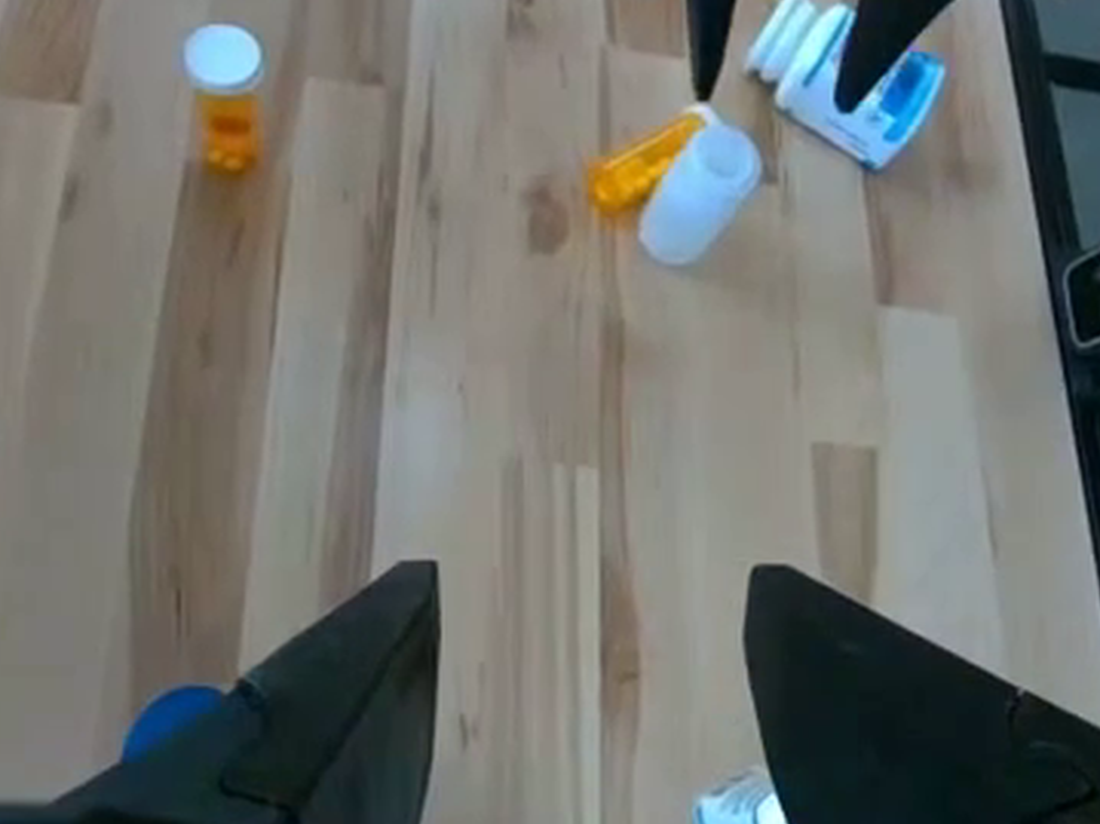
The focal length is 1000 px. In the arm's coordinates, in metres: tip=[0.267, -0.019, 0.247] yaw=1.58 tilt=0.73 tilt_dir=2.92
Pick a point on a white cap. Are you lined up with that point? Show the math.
White cap: pixel (219, 53)
Where the gripper would land if lowered vertically: (404, 747)
Gap right in the image ≈ -0.083 m
Gap up in the image ≈ 0.234 m
Image right, in the arm's axes = (cos(yaw), sin(yaw)) = (cos(1.58), sin(1.58)) = (-0.009, 1.000)
Image up, in the arm's axes = (-sin(yaw), cos(yaw)) = (-1.000, -0.009)
Move = gap right × image right + gap up × image up = -0.083 × (-0.009, 1.000) + 0.234 × (-1.000, -0.009) = (-0.233, -0.085) m
New position = tip + move = (0.267, -0.019) + (-0.233, -0.085) = (0.034, -0.104) m
Distance to move = √((-0.233)² + (-0.085)²) = 0.248 m
Lined up (within 0.02 m)? 0.248 ≥ 0.02, so no
